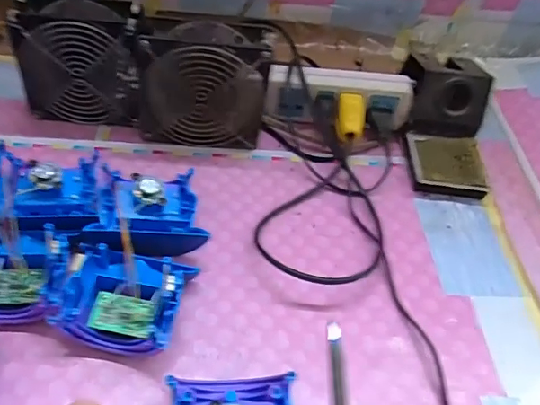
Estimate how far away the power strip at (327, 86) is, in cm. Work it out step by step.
Edge pixels: (266, 91), (412, 104)
True span ≈ 15.0 cm
Apparent span = √((412 - 266)² + (104 - 91)²) = 147 px
Focal length ≈ 500 px
Depth = focal length × true span / apparent span = 500 × 15.0 / 147 = 51.0 cm
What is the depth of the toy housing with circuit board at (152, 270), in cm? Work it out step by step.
Edge pixels: (188, 169), (124, 354)
True span ≈ 15.7 cm
Apparent span = √((188 - 124)² + (354 - 169)²) = 196 px
Depth = focal length × true span / apparent span = 500 × 15.7 / 196 = 40.1 cm
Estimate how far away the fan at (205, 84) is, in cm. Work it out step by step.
Edge pixels: (140, 85), (265, 85)
True span ≈ 12.0 cm
Apparent span = 265 - 140 = 125 px
Depth = focal length × true span / apparent span = 500 × 12.0 / 125 = 48.0 cm
